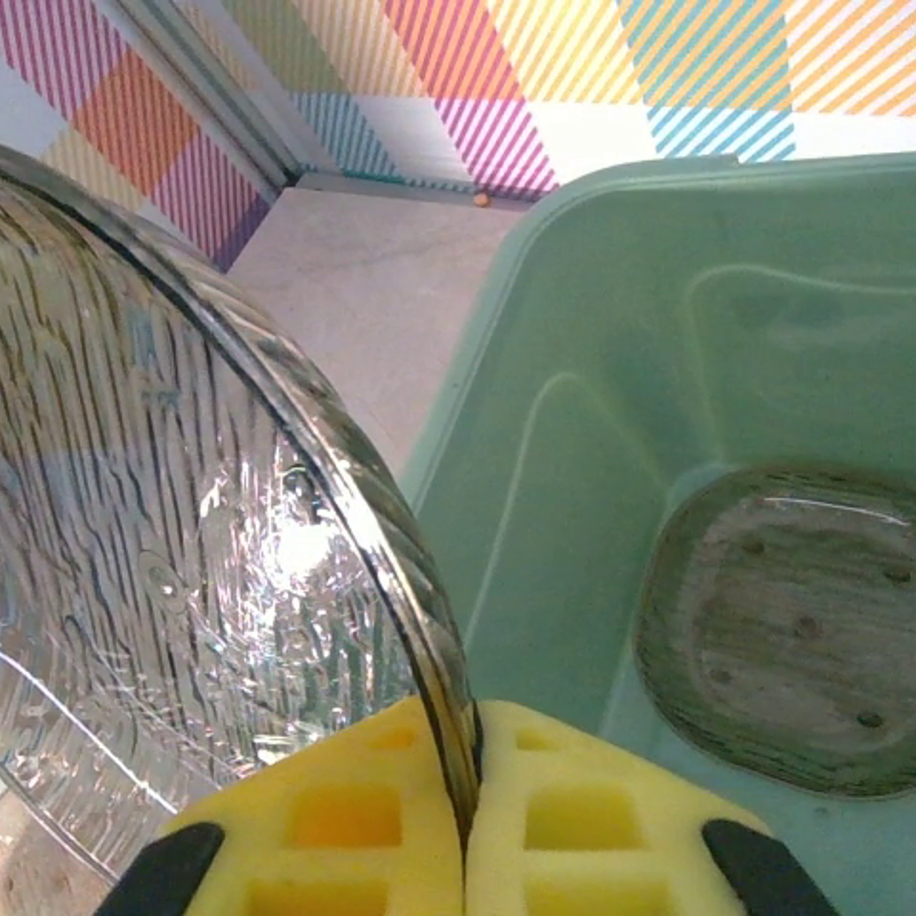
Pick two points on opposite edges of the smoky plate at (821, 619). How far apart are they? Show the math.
Physical size ~ 14.2 cm
Opposite edges: (786, 781), (862, 475)
Size in the image = sqrt((862 - 786)**2 + (781 - 475)**2) = 315 px
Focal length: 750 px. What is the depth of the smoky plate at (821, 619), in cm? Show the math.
Distance from the camera = focal length * physical size / size in the image = 750 * 14.2 / 315 = 33.8 cm
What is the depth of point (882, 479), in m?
0.342
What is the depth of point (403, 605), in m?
0.071
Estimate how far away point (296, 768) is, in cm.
7.3
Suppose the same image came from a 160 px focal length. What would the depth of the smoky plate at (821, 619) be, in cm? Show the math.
Distance from the camera = focal length * physical size / size in the image = 160 * 14.2 / 315 = 7.2 cm
